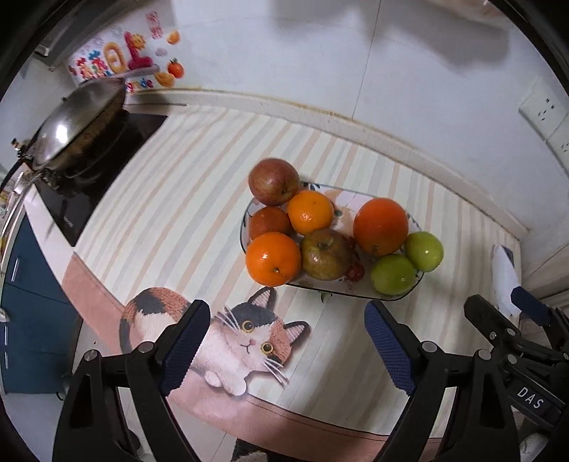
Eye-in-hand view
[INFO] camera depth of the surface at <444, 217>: 34 cm
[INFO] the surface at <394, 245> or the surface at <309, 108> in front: The surface at <394, 245>
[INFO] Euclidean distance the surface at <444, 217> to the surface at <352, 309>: 26 cm
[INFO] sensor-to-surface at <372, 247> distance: 26 cm
